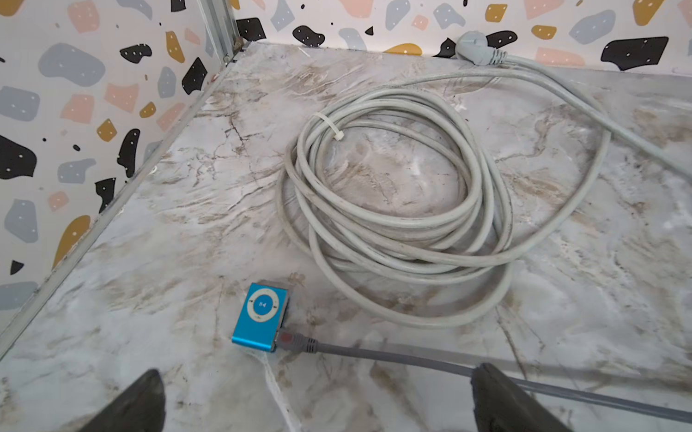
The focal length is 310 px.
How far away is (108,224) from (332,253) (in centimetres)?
21.4

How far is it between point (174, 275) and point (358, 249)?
0.486ft

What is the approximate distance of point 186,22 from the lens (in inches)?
15.59

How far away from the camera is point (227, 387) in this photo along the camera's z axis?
19.5 cm

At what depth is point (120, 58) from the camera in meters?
0.320

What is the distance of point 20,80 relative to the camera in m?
0.237

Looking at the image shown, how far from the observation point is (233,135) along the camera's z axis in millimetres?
337

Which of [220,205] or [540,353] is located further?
[220,205]

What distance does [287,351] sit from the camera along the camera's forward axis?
0.208 meters

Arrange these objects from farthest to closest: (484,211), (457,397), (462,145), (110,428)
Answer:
(462,145) → (484,211) → (457,397) → (110,428)

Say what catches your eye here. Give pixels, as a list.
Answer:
- grey cable (407, 358)
- coiled white cord (397, 207)

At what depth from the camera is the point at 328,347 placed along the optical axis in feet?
0.671

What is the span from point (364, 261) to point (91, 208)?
11.98 inches

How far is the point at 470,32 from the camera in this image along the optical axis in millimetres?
387

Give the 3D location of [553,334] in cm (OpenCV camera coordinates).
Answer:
(13.3, 7.1, 21.7)

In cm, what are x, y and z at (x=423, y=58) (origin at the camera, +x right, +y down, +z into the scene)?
(9.9, -19.2, 41.2)

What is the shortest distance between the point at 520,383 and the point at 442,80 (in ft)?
1.022

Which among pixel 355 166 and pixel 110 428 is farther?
pixel 355 166
